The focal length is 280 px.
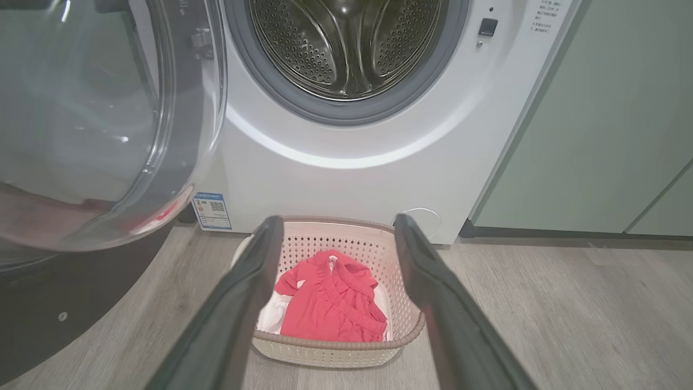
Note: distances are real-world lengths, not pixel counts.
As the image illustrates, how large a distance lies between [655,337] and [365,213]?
705mm

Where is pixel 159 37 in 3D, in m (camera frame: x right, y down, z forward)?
(-0.187, -0.157, 0.282)

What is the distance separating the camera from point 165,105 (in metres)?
0.307

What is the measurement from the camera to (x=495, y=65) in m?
0.442

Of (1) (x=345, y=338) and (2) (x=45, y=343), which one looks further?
(1) (x=345, y=338)

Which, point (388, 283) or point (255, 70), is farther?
point (388, 283)

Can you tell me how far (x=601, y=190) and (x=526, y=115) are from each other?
0.985 feet

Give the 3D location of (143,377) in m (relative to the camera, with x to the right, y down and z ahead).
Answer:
(-0.344, 0.308, 0.447)

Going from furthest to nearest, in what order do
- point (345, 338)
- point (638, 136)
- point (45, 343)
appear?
point (638, 136), point (345, 338), point (45, 343)

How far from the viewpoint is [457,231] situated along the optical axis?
0.671 m

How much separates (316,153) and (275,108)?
108mm

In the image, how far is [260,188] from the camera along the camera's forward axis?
58.5cm

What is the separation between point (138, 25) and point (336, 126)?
312 millimetres

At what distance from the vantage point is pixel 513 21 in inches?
15.86

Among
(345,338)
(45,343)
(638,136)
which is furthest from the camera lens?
(638,136)

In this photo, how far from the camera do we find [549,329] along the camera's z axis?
1.884 ft

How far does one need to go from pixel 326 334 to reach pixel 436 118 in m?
0.409

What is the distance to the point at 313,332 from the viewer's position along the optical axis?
43.9 cm

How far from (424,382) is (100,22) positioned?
637 mm

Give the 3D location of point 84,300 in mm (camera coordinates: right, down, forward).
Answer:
(-239, 96, 243)

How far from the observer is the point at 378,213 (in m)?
0.628

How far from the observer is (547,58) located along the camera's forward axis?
0.442 meters

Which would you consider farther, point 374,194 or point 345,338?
point 374,194
